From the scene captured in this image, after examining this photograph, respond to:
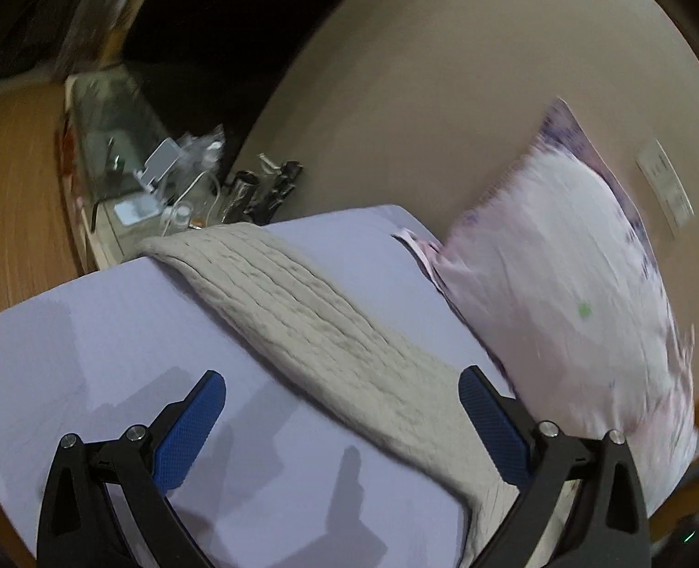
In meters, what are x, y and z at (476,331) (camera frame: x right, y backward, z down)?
(0.173, -0.351, 0.063)

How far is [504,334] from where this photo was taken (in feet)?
1.079

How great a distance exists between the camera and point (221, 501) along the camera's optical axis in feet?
0.279

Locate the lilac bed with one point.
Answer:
(91, 341)

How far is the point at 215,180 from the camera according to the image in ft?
1.992

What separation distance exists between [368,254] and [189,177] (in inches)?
21.58

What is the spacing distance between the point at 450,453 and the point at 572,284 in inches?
10.69

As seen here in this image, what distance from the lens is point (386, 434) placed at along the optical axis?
16.0 cm

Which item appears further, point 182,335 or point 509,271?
point 509,271

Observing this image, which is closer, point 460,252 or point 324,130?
point 460,252

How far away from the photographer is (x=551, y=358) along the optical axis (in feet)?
0.970

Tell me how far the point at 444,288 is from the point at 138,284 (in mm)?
350

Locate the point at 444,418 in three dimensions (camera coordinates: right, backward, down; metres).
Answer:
(0.081, -0.207, 0.111)

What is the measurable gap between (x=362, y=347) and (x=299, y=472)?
3.91 inches

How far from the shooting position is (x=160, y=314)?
0.413 feet

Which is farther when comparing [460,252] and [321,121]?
[321,121]

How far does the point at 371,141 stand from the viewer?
591mm

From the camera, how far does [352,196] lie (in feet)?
2.132
